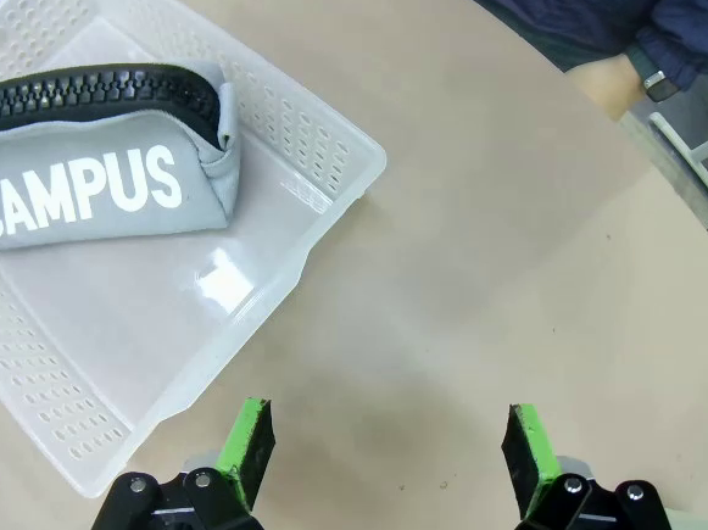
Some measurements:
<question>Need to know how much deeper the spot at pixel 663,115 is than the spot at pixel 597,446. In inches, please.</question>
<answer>Compared with the spot at pixel 597,446, the spot at pixel 663,115 is farther from the lens by 39.9 inches.</answer>
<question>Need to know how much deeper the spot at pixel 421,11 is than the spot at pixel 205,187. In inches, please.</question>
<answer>Compared with the spot at pixel 205,187, the spot at pixel 421,11 is farther from the lens by 3.3 inches.</answer>
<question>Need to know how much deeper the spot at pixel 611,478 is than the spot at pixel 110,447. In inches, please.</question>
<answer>Compared with the spot at pixel 110,447, the spot at pixel 611,478 is farther from the lens by 2.2 inches.</answer>
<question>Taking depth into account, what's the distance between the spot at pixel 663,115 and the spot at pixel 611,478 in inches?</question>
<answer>distance from the spot at pixel 663,115 to the spot at pixel 611,478 is roughly 61.4 inches</answer>
